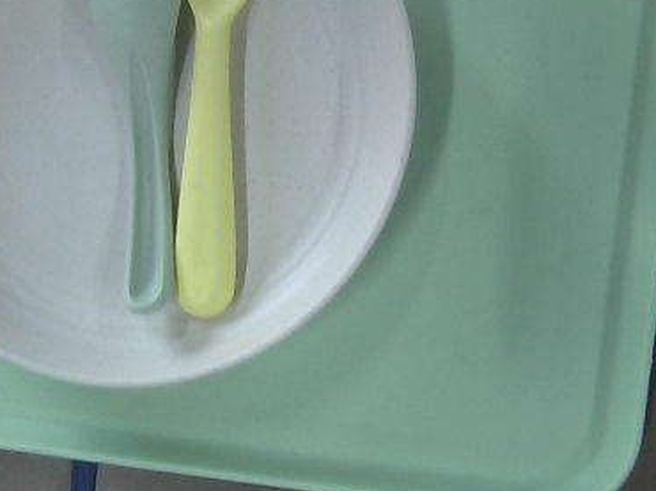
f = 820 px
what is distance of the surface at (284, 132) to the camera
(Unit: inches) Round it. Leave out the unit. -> 12
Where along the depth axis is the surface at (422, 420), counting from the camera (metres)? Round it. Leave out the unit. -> 0.30
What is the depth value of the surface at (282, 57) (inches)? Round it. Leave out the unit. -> 12
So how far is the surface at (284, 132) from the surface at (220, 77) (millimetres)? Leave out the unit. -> 30
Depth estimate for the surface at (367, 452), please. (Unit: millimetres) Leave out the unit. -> 298
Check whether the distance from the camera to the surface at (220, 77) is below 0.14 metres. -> no
